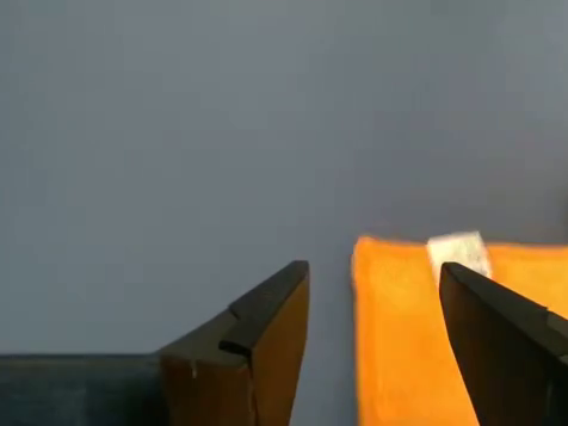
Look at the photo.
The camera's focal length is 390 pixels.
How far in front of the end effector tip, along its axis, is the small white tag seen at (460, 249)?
5.0 centimeters
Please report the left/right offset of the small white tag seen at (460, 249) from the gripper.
4.2 centimeters to the right
